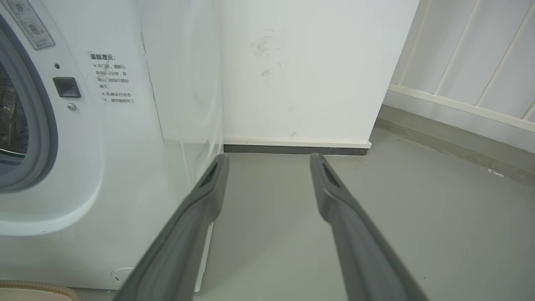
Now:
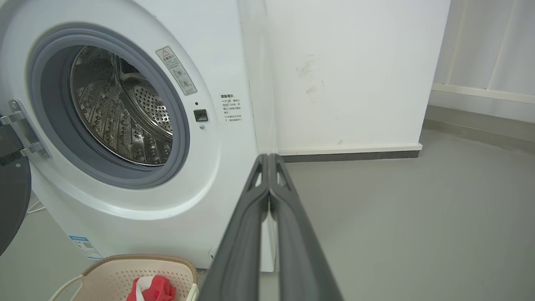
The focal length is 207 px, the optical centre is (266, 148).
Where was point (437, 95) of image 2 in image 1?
[390, 95]
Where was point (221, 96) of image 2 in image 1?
[91, 56]
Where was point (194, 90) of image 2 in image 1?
[50, 42]
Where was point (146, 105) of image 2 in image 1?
hidden
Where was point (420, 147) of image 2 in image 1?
[369, 145]
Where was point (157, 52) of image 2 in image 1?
out of view
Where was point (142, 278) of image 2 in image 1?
out of view
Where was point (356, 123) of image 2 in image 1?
[311, 115]
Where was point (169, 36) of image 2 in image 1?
out of view
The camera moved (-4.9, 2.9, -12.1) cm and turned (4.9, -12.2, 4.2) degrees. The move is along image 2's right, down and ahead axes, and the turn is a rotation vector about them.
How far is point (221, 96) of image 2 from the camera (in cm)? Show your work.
Same point in image 1: (91, 56)
Lens distortion: too large to triangulate
Depth by eye ≈ 34.1 cm
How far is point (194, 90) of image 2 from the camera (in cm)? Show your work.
Same point in image 1: (50, 42)
Lens distortion: too large to triangulate
Depth by eye ≈ 36.1 cm
